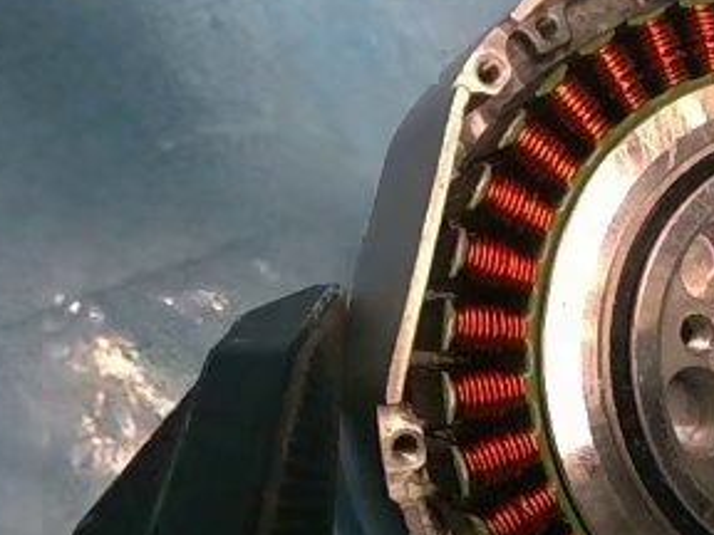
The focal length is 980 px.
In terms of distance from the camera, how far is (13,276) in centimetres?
12.2

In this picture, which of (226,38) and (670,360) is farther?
(226,38)

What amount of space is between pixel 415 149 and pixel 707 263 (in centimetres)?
3.5

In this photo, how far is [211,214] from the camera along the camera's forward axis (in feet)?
0.424

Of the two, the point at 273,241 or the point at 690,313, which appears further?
the point at 273,241

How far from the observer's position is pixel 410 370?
0.337 feet

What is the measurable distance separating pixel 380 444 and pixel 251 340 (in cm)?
1.8

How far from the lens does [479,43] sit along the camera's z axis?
0.340 ft

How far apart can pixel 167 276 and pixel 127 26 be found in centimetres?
3.7

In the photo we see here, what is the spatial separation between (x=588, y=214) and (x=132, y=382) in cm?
5.8

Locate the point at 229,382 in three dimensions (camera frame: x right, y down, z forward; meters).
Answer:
(-0.010, 0.009, 0.081)

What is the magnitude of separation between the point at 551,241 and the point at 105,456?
2.25 inches

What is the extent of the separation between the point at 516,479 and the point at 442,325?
0.017 meters

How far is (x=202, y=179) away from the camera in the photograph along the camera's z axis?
131 mm

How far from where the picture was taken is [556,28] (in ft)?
0.358

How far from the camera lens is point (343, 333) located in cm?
10.4

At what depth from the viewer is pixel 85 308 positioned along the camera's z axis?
0.123 m

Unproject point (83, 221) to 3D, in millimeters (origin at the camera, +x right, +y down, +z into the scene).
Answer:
(-34, -6, 126)

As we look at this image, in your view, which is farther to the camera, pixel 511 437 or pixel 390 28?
pixel 390 28

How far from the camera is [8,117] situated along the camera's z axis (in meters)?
0.128

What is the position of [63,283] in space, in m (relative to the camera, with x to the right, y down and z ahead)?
(-0.036, 0.002, 0.123)
